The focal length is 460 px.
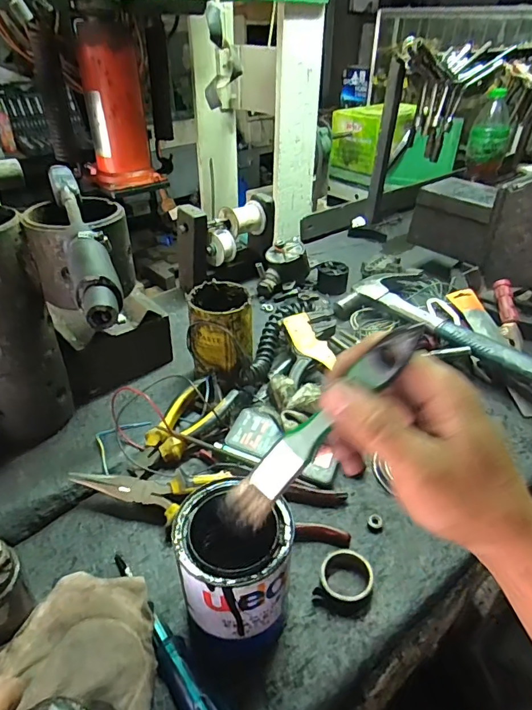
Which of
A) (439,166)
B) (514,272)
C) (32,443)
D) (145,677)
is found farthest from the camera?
(439,166)

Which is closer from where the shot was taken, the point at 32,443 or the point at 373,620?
the point at 373,620

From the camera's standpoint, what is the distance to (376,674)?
356mm

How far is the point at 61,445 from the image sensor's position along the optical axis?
0.50 m

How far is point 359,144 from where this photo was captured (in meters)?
1.62

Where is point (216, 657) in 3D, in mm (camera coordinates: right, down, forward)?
(-37, 230, 347)

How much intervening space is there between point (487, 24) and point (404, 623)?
1904mm

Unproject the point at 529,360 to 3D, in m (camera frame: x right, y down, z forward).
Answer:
(0.318, 0.007, 0.551)

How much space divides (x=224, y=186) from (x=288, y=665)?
116.5cm

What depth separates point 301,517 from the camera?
44.5 cm

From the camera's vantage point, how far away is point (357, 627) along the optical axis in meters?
0.36

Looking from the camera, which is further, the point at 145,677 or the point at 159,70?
the point at 159,70

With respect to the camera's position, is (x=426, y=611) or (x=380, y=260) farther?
(x=380, y=260)

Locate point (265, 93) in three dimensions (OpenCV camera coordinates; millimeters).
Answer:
(-2, -635, 1107)

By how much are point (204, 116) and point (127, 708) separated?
3.869 feet

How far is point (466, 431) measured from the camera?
0.23 m

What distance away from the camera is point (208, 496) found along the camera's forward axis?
13.36 inches

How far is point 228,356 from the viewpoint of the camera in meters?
0.54

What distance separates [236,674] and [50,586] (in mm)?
172

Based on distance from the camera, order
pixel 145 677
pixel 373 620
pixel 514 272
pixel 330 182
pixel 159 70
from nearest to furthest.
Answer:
pixel 145 677
pixel 373 620
pixel 514 272
pixel 159 70
pixel 330 182

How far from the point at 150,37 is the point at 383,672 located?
1.02 meters

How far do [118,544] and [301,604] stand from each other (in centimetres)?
17.2

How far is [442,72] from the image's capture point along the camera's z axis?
2.824 feet
